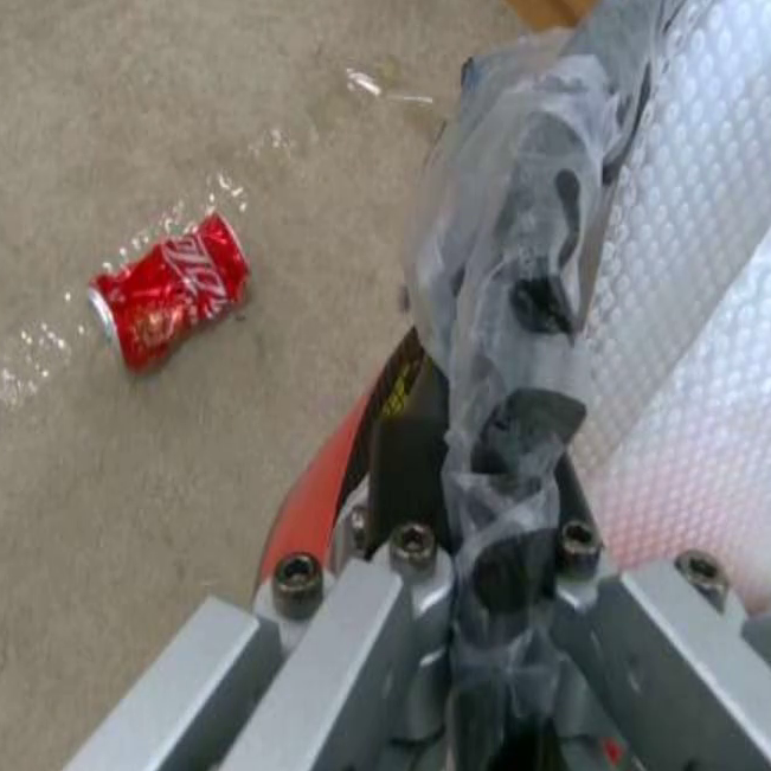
- What's the biggest dimension of the red can seen at x=169, y=288 in cm? Roughly is fine.
- Roughly 12 cm
- Depth of the red can seen at x=169, y=288 from the viewer in cm? Roughly is fine.
- Roughly 49 cm
